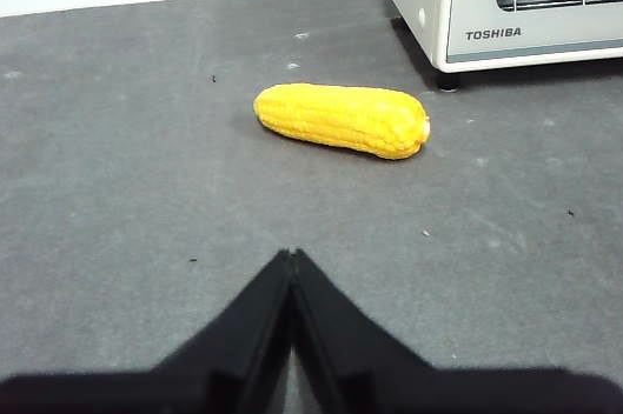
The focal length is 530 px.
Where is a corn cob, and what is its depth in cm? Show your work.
Position in the image: (382, 122)
Edges: (336, 146), (347, 87)
Size in the image = sqrt((347 - 336)^2 + (146 - 87)^2) = 60 px
Actual size ≈ 4.1 cm
Depth = focal length * actual size / size in the image = 530 * 4.1 / 60 = 36.2 cm
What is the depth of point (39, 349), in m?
0.257
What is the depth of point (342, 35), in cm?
56.4
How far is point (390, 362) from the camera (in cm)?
7.9
